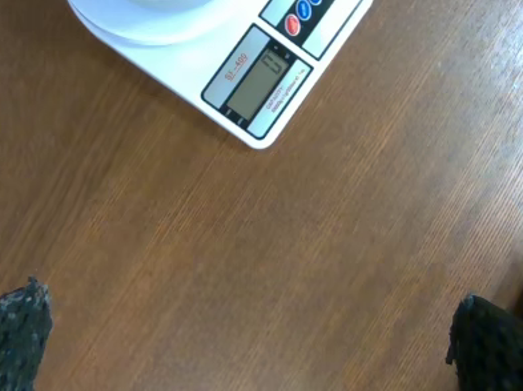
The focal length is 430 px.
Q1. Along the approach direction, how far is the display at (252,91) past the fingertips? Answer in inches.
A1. 9.2

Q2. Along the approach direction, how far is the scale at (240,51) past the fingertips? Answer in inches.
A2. 9.7

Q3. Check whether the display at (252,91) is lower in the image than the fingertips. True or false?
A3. False

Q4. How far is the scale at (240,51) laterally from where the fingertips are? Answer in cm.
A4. 1.3 to the left

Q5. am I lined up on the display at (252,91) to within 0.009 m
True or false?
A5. False

